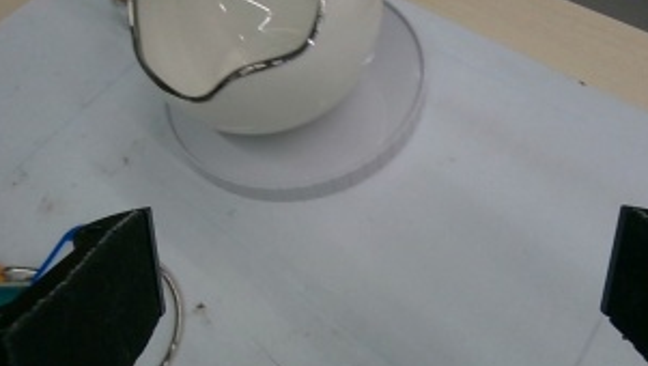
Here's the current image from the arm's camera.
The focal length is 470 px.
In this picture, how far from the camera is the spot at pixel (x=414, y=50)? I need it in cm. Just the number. 29.7
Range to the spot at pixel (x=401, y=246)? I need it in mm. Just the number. 251
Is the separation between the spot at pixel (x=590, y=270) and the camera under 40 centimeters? Yep.
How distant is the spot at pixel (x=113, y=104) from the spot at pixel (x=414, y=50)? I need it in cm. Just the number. 20.6
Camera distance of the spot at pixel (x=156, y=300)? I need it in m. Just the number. 0.090
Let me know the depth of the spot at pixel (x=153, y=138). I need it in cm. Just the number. 30.7
